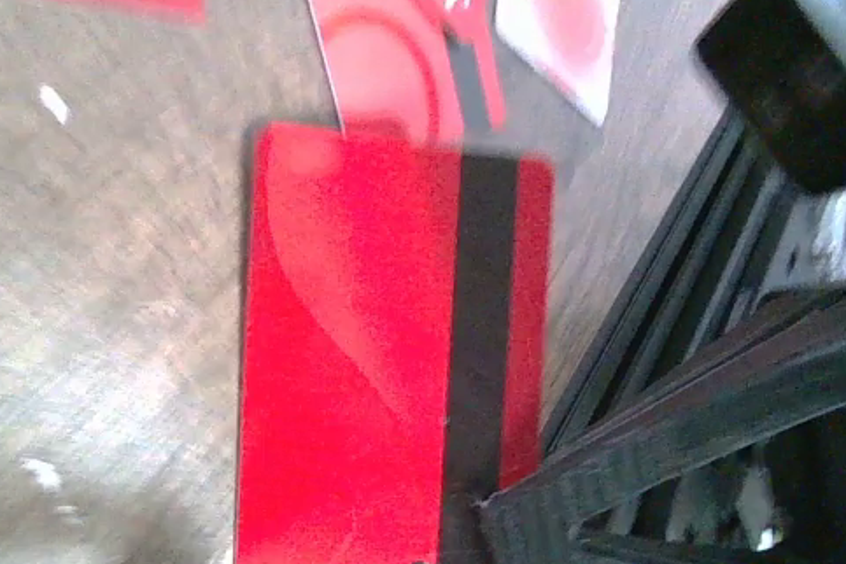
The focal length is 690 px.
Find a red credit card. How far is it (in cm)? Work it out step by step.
Position in the image: (393, 317)
Edges: (245, 374), (538, 389)
Size in the image = √((538 − 245)² + (389 − 374)²) = 293 px
True size ≈ 5.4 cm
Depth = focal length × true size ÷ size in the image = 690 × 5.4 ÷ 293 = 12.7 cm
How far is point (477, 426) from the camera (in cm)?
12.8
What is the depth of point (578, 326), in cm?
19.3
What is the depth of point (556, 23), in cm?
18.4
